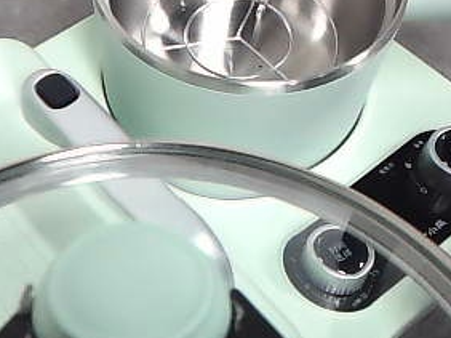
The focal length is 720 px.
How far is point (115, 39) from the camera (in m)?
0.347
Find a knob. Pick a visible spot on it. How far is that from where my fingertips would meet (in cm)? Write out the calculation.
Where the fingertips would meet: pixel (139, 319), depth ≈ 12.3 cm
Knob: pixel (336, 260), depth ≈ 34.4 cm
Forward = object depth - fingertip depth = 34.4 - 12.3 = 22.1 cm
Right of the fingertips ≈ 9.5 cm
Down from the fingertips ≈ 2.5 cm
Total distance = √(forward² + right² + down²) = √(22.1² + 9.5² + 2.5²) = 24.2 cm
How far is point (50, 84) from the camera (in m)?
0.346
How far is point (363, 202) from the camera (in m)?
0.167
